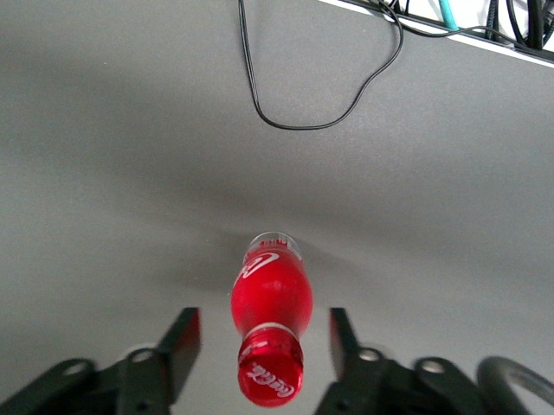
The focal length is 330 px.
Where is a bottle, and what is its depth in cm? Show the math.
Position in the image: (272, 302)
Opposite edges: (234, 319), (309, 319)
Span in pixels = 309 − 234 = 75 px
Physical span ≈ 4.1 cm
Distance from the camera = focal length × physical span ÷ span in pixels = 330 × 4.1 ÷ 75 = 18.0 cm
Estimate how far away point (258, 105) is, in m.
0.296
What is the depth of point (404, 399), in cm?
9.3
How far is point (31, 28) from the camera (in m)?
0.283
